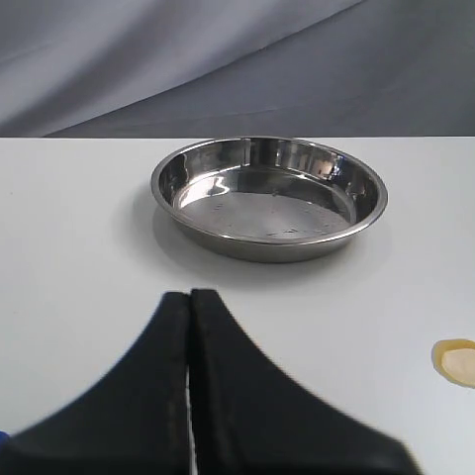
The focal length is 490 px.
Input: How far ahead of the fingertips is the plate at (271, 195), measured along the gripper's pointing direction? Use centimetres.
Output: 42.7 centimetres more.
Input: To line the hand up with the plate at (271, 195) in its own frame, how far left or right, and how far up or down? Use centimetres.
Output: Move 9.7 centimetres to the right and 10.2 centimetres down.
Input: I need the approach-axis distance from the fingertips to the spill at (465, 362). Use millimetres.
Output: The spill at (465, 362) is 185 millimetres ahead.
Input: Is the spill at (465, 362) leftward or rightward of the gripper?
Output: The spill at (465, 362)? right.
